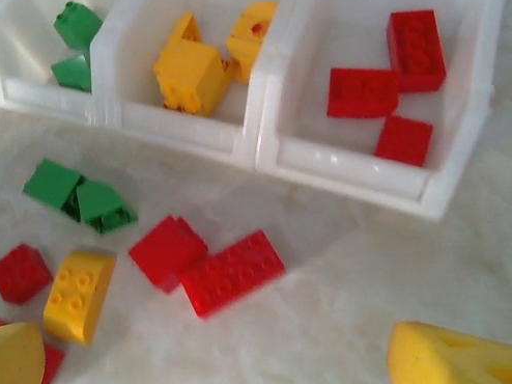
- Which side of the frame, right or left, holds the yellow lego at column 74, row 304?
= left
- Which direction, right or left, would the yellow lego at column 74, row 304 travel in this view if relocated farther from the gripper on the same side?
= left
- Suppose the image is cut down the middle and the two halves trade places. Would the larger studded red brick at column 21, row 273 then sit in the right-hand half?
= yes
